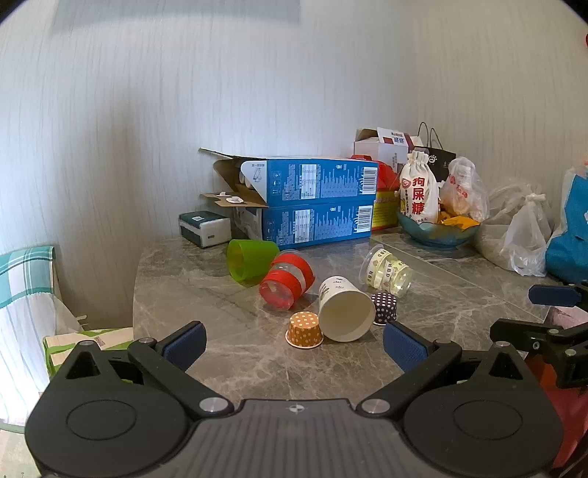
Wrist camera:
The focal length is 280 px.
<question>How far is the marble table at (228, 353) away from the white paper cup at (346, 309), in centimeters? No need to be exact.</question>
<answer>The vector from the marble table at (228, 353) to the white paper cup at (346, 309) has a length of 15 centimeters.</answer>
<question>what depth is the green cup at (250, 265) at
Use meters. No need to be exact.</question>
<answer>The z-distance from the camera to the green cup at (250, 265) is 0.46 meters.</answer>
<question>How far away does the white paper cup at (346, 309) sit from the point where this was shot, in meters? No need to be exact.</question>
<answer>Looking through the camera, the white paper cup at (346, 309) is about 0.32 meters away.</answer>
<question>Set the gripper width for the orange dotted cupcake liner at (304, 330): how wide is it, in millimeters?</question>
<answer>A gripper closing on the orange dotted cupcake liner at (304, 330) needs an opening of about 41 millimeters.</answer>
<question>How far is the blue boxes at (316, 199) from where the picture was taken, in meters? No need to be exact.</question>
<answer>The blue boxes at (316, 199) lies at roughly 0.61 meters from the camera.</answer>
